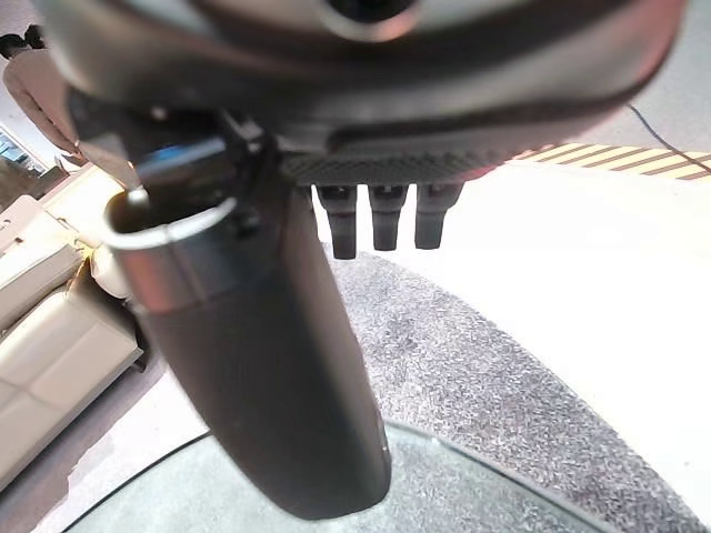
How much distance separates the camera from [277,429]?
6.5 centimetres

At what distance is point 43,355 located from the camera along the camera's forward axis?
3.349 feet

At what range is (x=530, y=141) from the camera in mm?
60

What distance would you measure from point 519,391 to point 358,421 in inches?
17.55

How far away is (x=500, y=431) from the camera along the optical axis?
434 mm

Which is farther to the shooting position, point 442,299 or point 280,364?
point 442,299

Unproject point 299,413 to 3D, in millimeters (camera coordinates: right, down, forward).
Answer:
(-11, 26, 66)

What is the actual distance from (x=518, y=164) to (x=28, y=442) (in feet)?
5.272

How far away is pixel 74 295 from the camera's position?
3.497 ft

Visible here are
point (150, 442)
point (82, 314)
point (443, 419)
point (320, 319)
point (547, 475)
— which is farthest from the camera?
point (82, 314)

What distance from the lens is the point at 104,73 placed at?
4.5 cm

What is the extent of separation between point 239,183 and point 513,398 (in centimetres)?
49.0

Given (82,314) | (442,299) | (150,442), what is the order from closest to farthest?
(442,299)
(150,442)
(82,314)

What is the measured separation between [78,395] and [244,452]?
1.409 metres

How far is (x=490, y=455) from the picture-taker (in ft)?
1.391

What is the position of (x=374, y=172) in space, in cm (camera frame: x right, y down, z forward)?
(0.4, -2.0, 6.2)

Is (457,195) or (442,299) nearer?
(457,195)

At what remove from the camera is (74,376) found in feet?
3.578

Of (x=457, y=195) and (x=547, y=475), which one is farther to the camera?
(x=547, y=475)

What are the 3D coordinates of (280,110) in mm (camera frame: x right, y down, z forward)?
(-11, -24, 49)

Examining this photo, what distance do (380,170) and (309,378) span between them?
0.041 metres

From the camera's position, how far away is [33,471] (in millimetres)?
1088

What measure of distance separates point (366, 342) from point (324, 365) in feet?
2.047
